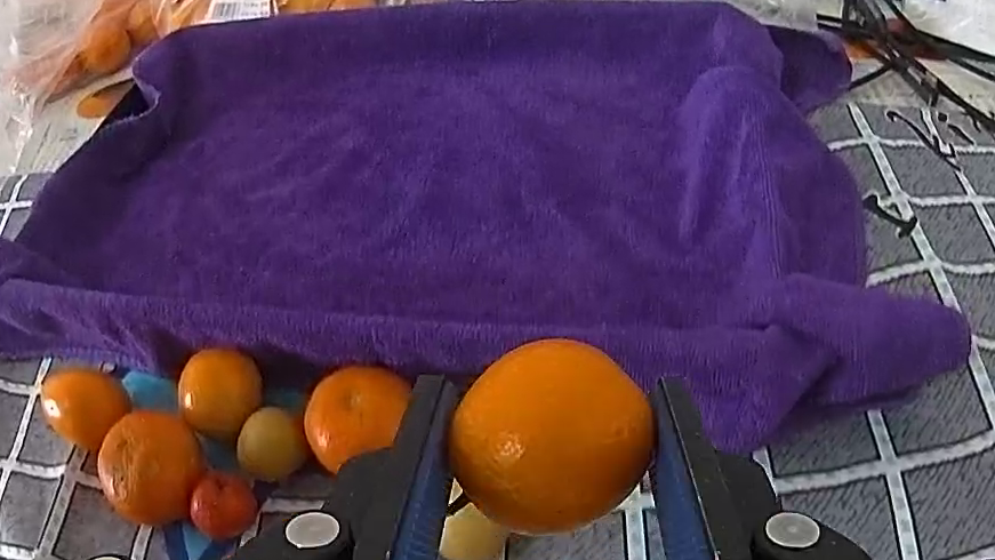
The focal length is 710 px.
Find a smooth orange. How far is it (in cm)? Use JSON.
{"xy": [553, 432], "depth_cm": 9.8}
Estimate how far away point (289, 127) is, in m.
0.350
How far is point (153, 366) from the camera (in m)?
0.245
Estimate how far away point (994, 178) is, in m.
0.292
